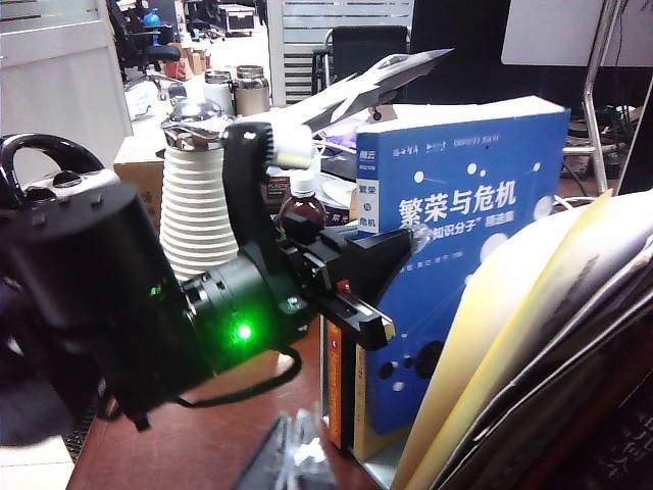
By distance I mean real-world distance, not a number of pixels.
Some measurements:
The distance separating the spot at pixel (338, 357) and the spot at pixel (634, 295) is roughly 244 mm.
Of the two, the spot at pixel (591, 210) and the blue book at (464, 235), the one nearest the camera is the spot at pixel (591, 210).
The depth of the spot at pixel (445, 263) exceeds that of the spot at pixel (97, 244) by 142 mm.
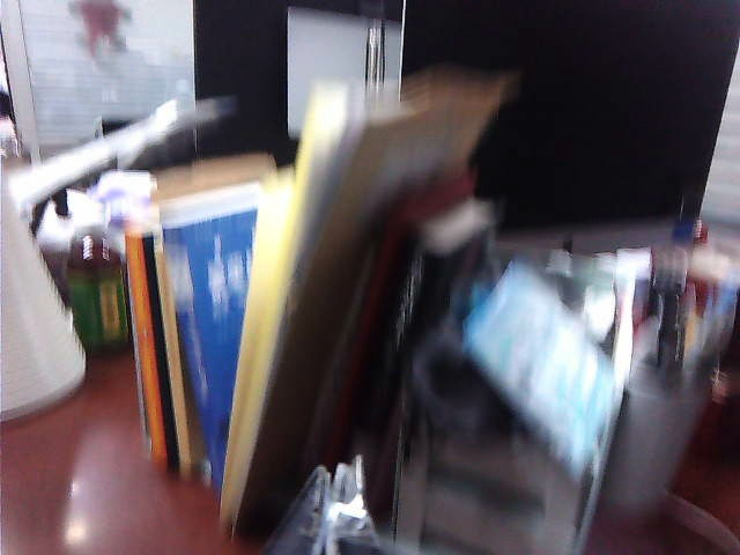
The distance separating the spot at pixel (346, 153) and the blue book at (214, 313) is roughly 190 mm.
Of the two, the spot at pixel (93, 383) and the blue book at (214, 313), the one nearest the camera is the blue book at (214, 313).
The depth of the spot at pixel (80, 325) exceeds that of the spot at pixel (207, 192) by 169 mm.
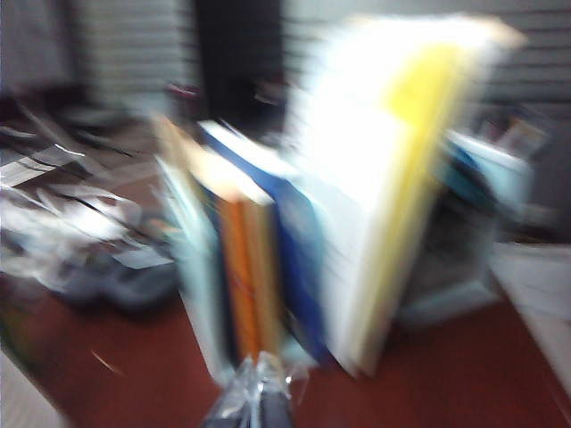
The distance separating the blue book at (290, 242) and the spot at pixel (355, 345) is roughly 133 mm.
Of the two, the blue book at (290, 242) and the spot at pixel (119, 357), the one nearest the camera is the blue book at (290, 242).
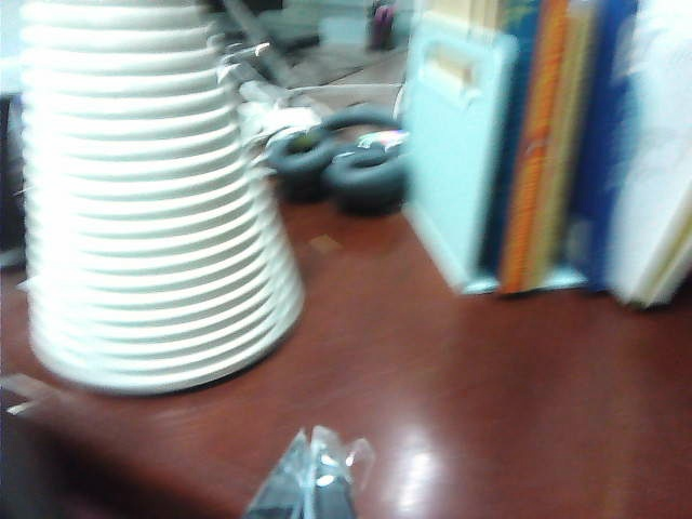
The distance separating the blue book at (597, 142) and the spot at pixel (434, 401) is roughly 203 mm.
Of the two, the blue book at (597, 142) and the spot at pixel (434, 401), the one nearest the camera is the spot at pixel (434, 401).
